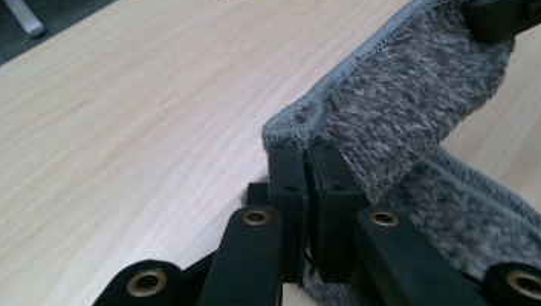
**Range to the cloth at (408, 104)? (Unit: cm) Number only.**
14.1

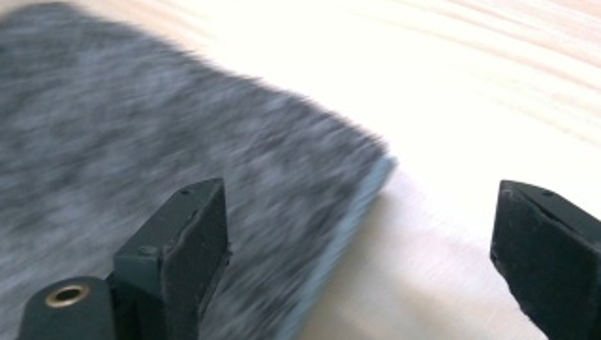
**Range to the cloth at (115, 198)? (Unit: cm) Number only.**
14.9

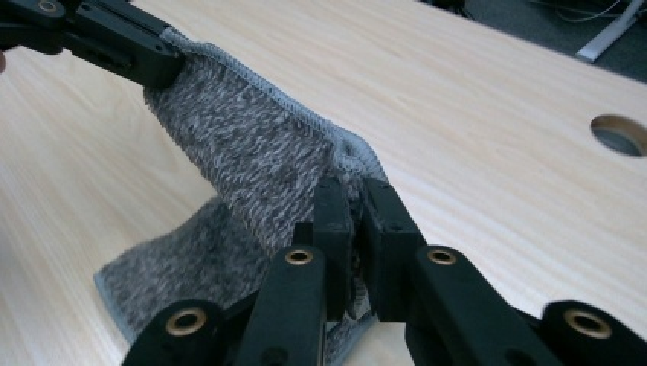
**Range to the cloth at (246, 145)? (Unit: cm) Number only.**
12.6

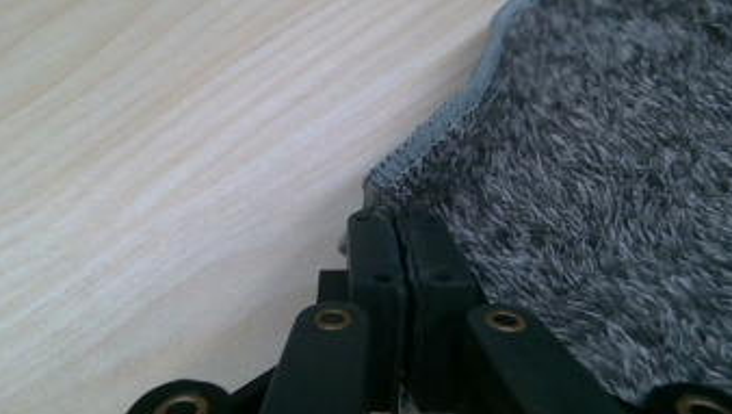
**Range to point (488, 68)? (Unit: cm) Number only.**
13.5

